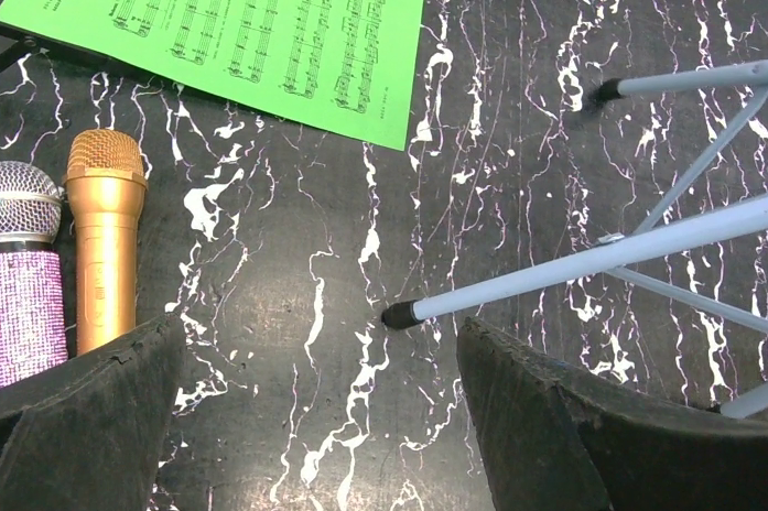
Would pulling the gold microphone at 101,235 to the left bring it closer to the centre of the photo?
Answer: No.
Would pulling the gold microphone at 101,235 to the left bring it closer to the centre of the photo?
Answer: No.
